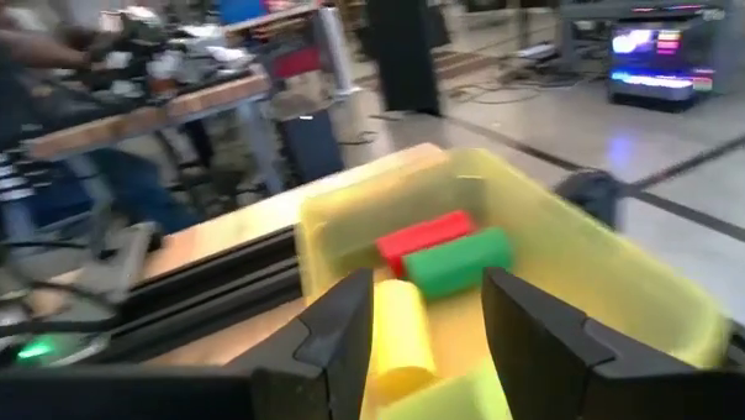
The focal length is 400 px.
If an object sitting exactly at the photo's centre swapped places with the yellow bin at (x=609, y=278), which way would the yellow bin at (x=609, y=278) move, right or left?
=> left
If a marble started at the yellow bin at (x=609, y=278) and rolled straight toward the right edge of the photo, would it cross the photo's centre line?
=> no
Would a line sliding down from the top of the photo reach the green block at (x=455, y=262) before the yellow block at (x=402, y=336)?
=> yes
